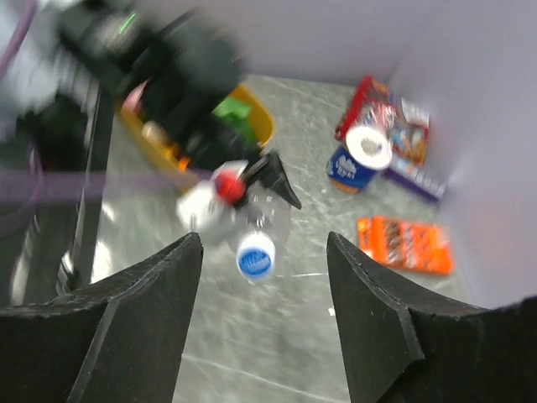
Since the yellow basket at (161, 155) won't move, the cap at (256, 251) must go to the left in the image to meet it.
the on-screen vertical direction for getting the cap at (256, 251) to the yellow basket at (161, 155) is up
the yellow basket at (161, 155) is the destination; in depth from the camera, the cap at (256, 251) goes farther
